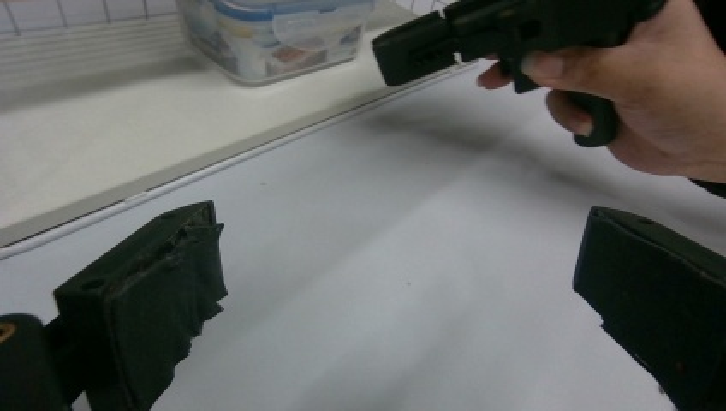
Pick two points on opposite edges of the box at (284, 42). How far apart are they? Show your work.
Physical size ≈ 11.9 cm
Edge pixels: (189, 42), (358, 42)
Apparent size = 358 - 189 = 169 px
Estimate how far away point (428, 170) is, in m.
0.243
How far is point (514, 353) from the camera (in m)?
0.163
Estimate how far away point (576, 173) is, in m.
0.276
